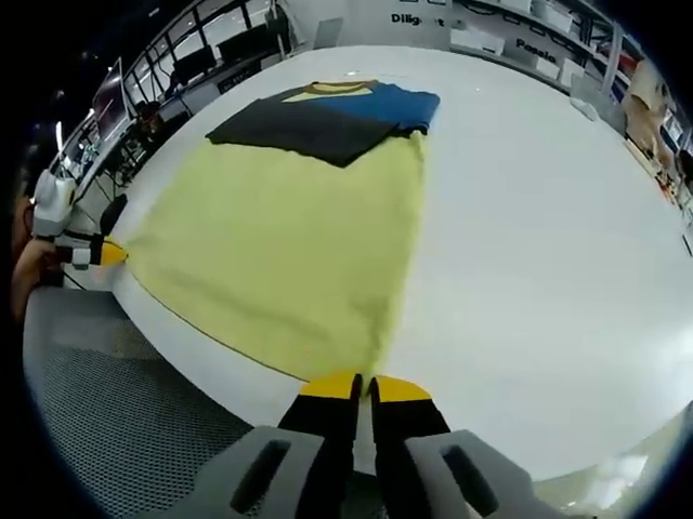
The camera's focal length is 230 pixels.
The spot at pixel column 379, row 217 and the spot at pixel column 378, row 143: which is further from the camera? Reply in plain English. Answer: Depth comparison of the spot at pixel column 379, row 217 and the spot at pixel column 378, row 143: the farther is the spot at pixel column 378, row 143.
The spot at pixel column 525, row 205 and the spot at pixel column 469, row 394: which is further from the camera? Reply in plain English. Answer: Depth comparison of the spot at pixel column 525, row 205 and the spot at pixel column 469, row 394: the farther is the spot at pixel column 525, row 205.
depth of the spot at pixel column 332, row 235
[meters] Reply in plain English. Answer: The spot at pixel column 332, row 235 is at a depth of 0.158 m.
